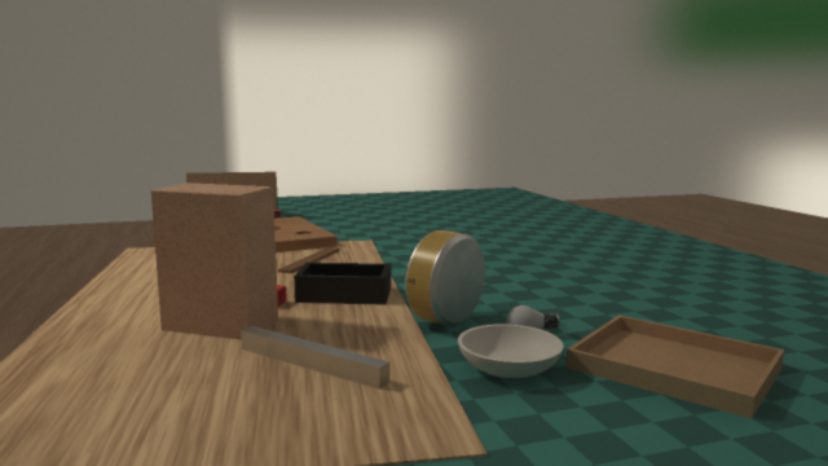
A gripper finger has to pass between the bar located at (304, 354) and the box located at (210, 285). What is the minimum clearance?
11 mm
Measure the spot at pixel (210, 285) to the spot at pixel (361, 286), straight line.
157 mm
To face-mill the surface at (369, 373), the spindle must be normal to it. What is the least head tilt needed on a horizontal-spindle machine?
1°
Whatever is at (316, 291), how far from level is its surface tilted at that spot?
90°
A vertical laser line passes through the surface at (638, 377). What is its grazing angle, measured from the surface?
0°
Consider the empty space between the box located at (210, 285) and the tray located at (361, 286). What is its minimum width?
56 mm
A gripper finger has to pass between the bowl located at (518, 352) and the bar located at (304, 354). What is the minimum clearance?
57 mm
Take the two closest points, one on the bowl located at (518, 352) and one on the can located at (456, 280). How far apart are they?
44 mm
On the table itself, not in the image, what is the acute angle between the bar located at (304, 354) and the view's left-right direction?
33°
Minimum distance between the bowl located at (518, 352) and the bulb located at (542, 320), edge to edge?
20 mm
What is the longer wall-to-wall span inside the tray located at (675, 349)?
126 mm
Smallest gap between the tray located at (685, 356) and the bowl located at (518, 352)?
6 mm
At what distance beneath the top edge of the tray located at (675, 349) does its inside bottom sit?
12 mm
